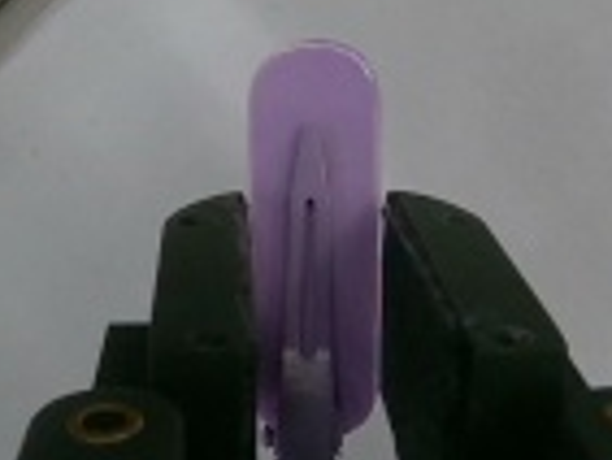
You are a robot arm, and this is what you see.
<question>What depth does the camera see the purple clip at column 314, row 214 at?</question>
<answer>86 millimetres.</answer>
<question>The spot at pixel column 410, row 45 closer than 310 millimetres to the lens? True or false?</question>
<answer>True.</answer>
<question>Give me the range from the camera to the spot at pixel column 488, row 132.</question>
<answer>161 millimetres.</answer>
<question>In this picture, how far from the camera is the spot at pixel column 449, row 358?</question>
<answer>76 millimetres.</answer>
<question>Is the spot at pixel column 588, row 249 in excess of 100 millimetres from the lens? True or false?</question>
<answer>True.</answer>
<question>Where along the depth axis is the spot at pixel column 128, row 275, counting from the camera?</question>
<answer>163 millimetres.</answer>
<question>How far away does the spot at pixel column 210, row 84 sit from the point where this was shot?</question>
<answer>163 millimetres.</answer>
